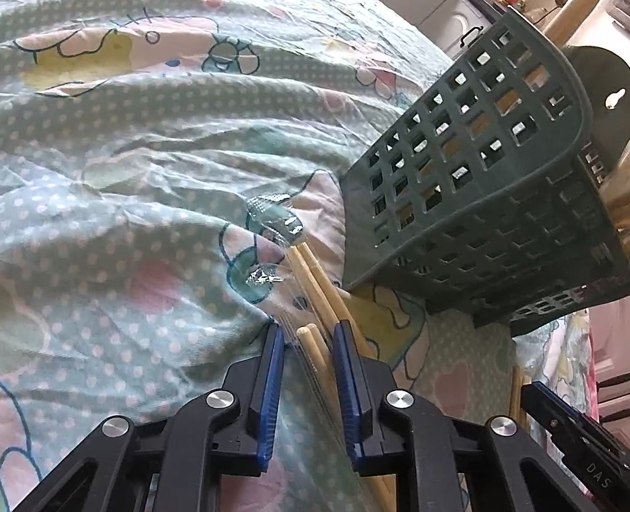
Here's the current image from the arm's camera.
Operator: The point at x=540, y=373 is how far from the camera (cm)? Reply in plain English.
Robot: About 23.0 centimeters.
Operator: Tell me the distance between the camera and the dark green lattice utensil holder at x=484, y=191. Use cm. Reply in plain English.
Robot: The dark green lattice utensil holder at x=484, y=191 sits about 9.6 centimeters away.
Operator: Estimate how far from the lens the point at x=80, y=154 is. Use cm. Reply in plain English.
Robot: 10.0 centimeters.
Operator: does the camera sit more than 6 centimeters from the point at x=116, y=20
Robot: Yes
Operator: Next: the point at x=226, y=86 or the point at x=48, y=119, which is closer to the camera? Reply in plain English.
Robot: the point at x=48, y=119
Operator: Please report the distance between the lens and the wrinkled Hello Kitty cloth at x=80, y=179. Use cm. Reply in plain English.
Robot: Approximately 9.7 centimeters.
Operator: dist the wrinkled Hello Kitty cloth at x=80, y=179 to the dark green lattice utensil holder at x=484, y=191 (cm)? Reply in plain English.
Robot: Close to 13.5 centimeters.
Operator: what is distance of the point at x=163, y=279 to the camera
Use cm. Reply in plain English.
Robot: Somewhere near 10.2 centimeters.
